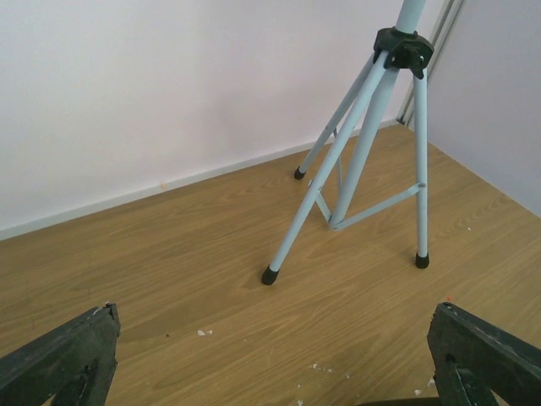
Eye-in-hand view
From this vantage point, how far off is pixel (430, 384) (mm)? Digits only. 385
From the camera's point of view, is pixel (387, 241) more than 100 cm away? No
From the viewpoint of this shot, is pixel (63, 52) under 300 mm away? No
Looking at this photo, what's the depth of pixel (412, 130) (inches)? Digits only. 31.4
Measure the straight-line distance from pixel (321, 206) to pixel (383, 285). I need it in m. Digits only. 0.146
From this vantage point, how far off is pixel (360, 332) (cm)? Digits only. 42.2
